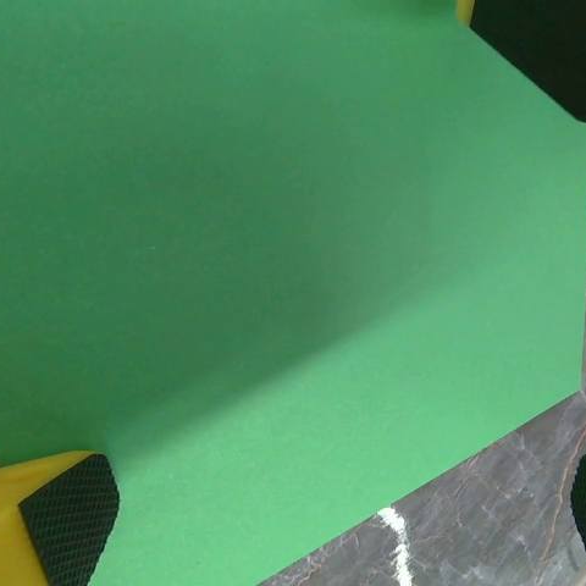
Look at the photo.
- range to the green sheet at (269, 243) from gripper tips: 5.0 centimeters
